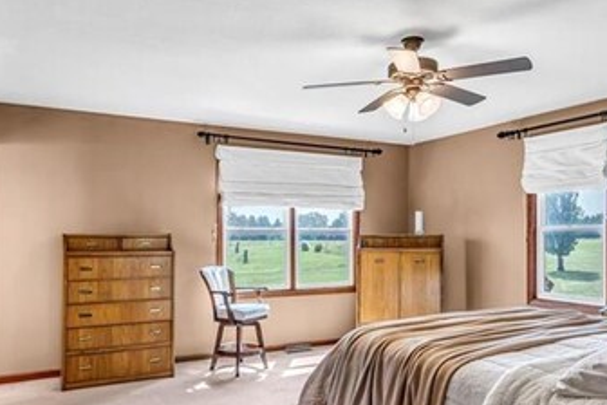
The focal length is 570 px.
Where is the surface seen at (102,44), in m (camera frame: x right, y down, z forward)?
(-1.17, -0.91, 3.38)

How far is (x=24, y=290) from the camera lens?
485cm

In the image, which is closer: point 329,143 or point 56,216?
point 56,216

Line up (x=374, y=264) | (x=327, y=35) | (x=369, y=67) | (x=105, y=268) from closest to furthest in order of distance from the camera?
(x=327, y=35) → (x=369, y=67) → (x=105, y=268) → (x=374, y=264)

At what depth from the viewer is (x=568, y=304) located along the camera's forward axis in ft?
15.8

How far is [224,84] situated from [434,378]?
106 inches

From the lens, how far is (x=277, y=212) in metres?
6.07

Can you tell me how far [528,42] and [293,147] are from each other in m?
3.06

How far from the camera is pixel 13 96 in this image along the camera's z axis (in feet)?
15.2

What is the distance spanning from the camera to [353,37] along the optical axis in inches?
126

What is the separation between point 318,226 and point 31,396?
10.6ft

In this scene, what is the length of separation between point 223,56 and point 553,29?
1.90 m

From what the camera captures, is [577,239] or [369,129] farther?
[369,129]

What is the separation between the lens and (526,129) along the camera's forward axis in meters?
5.18

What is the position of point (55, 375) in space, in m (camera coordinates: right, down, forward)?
(-2.16, 1.51, 4.91)

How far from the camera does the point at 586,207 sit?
4.81 meters

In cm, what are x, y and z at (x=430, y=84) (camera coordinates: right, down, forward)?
(72, -66, 325)

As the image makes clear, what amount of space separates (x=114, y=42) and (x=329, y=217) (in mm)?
3480

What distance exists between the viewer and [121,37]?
3260mm

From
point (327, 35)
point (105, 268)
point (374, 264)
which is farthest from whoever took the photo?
point (374, 264)

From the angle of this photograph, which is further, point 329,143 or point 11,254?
point 329,143

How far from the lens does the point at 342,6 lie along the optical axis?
280 cm

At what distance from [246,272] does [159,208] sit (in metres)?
1.13
